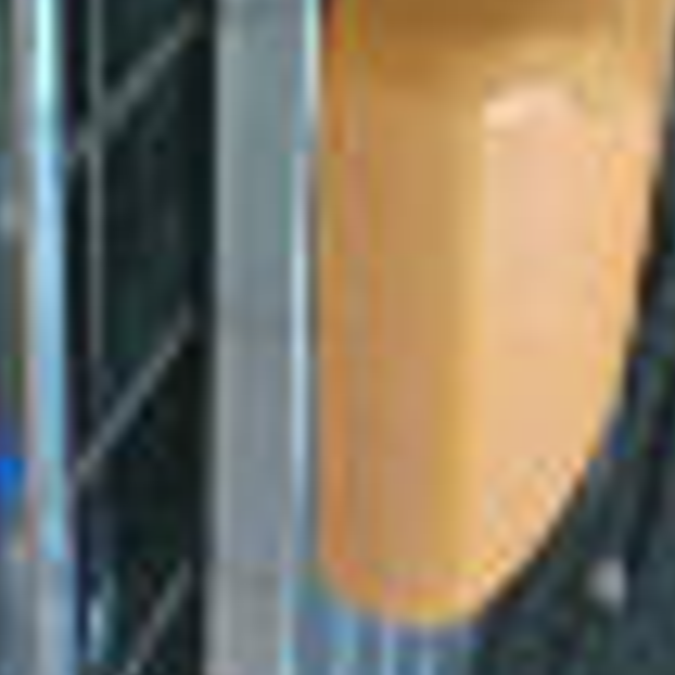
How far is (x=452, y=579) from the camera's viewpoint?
159 mm

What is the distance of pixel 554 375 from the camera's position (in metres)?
0.153

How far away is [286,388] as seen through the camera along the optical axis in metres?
0.152

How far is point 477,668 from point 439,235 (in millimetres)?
186

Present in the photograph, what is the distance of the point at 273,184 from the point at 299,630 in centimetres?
4.2

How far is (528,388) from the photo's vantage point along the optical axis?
151 mm

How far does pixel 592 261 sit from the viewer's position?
0.149 meters

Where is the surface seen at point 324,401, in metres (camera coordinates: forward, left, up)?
(0.154, 0.001, -0.005)

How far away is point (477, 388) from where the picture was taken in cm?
14.7

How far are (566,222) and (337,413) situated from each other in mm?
27

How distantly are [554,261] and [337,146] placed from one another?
22 millimetres

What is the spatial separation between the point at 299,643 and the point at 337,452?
2.1 centimetres

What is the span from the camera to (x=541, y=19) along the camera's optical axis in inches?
5.36

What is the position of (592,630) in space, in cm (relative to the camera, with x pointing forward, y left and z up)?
(35.3, -5.6, -4.8)

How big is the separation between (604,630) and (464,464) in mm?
212

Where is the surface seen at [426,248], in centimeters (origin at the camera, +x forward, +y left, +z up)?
(14.0, -0.8, 0.6)

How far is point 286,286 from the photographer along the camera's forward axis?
0.484 ft

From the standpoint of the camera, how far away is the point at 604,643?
13.88 inches
